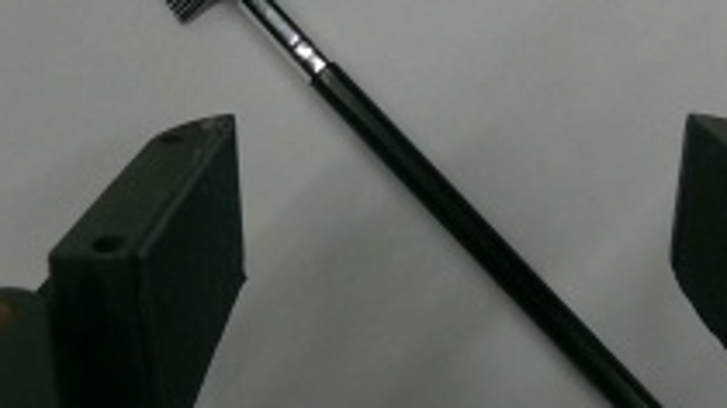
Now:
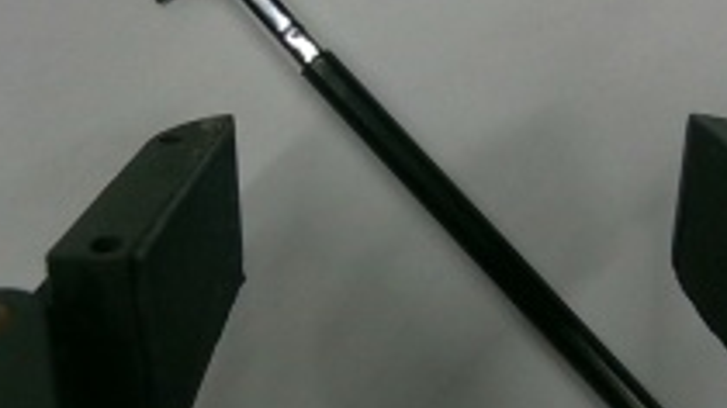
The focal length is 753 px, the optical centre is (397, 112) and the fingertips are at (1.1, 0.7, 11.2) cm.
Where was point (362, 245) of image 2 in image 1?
[363, 243]
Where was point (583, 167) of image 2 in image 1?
[570, 166]
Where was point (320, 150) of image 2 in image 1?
[325, 153]
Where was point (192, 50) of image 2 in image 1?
[210, 64]
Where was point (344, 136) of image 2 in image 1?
[348, 140]
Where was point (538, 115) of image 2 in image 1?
[530, 119]
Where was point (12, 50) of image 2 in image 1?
[46, 65]
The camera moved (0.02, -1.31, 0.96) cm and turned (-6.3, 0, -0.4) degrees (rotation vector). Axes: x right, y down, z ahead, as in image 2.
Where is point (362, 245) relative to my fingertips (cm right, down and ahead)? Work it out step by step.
In image 1: (363, 243)
Lens distortion: small
Without the rotation = (363, 243) rotated by (6.3, 0, 0.4) degrees = (363, 159)
Disparity in y = 159 − 245 = -86 px
Pixels from centre = 159 − 112 = 47 px
Depth = (focal length × move down − pixels from centre × move ahead) ÷ disparity = (753 × (-1.31) − 47 × 0.96) ÷ (-86) = (-986.43 − 45.12) ÷ (-86) = -1031.55 ÷ (-86) = 12.0 cm
Right of the camera = (x − centre x) × depth ÷ focal length = (362 − 397) × 12.0 ÷ 753 = -0.6 cm
Down from the camera = (y − centre y) × depth ÷ focal length = (245 − 112) × 12.0 ÷ 753 = 2.1 cm
Offset = (right, down, depth) − fingertips = (-0.6, 2.1, 12.0) − (1.1, 0.7, 11.2) = (-1.7, 1.4, 0.8) cm
Between the fingers? maybe
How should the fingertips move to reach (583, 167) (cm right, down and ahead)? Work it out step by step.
In image 1: (570, 166)
Lens distortion: small
Without the rotation = (570, 166) rotated by (6.3, 0, 0.4) degrees = (570, 84)
Disparity in y = 84 − 167 = -83 px
Pixels from centre = 84 − 112 = -28 px
Depth = (focal length × move down − pixels from centre × move ahead) ÷ disparity = (753 × (-1.31) − (-28) × 0.96) ÷ (-83) = (-986.43 − (-26.88)) ÷ (-83) = -959.55 ÷ (-83) = 11.6 cm
Right of the camera = (x − centre x) × depth ÷ focal length = (583 − 397) × 11.6 ÷ 753 = 2.9 cm
Down from the camera = (y − centre y) × depth ÷ focal length = (167 − 112) × 11.6 ÷ 753 = 0.8 cm
Offset = (right, down, depth) − fingertips = (2.9, 0.8, 11.6) − (1.1, 0.7, 11.2) = (1.8, 0.1, 0.4) cm
Between the fingers? yes
